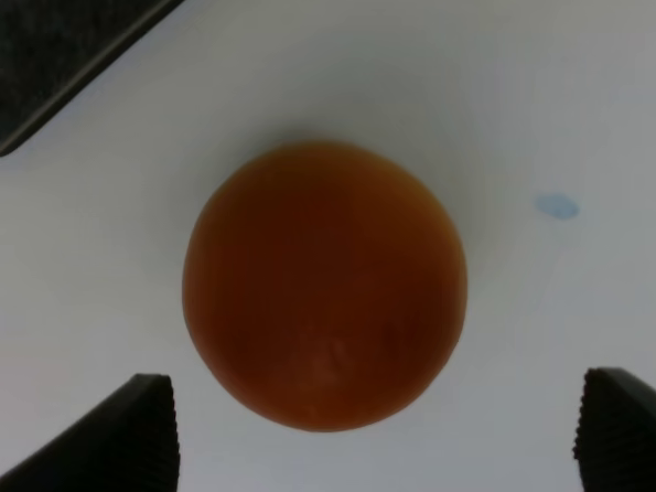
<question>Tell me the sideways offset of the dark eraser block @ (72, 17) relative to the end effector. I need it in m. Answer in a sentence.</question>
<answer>My estimate is 0.061 meters to the left.</answer>
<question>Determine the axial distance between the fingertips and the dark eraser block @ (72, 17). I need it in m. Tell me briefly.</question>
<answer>0.041 meters more.</answer>
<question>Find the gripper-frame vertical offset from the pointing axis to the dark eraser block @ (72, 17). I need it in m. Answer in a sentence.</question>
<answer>Moving 0.062 meters up aligns it.</answer>
